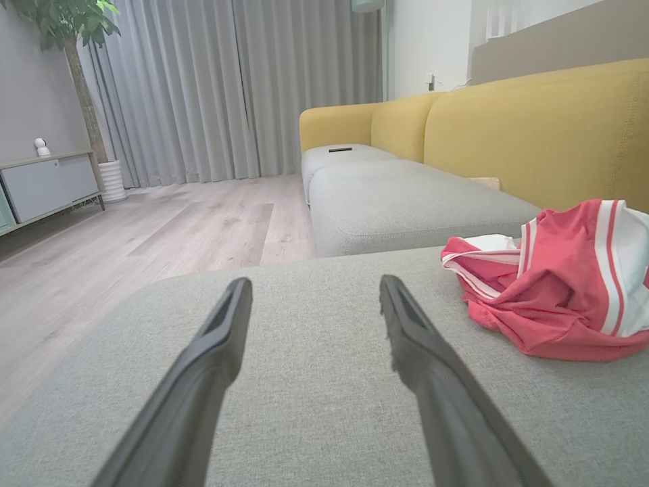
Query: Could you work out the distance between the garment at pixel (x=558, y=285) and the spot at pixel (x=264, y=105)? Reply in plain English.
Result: About 3822 mm, straight-line.
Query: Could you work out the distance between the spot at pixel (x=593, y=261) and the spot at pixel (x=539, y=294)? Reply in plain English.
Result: About 61 mm, straight-line.
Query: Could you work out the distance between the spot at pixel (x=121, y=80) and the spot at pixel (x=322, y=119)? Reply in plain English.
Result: About 2309 mm, straight-line.
